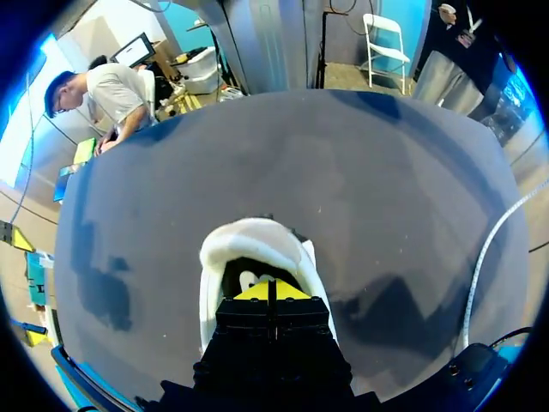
[INFO] the point at (190, 224) camera distance: 221 millimetres
[INFO] larger camera distance the point at (235, 242) or the point at (129, 254): the point at (129, 254)
[INFO] measured depth of the point at (359, 146): 226 millimetres
[INFO] range to the point at (191, 198): 233 millimetres
[INFO] the point at (379, 295) camera range: 161 millimetres
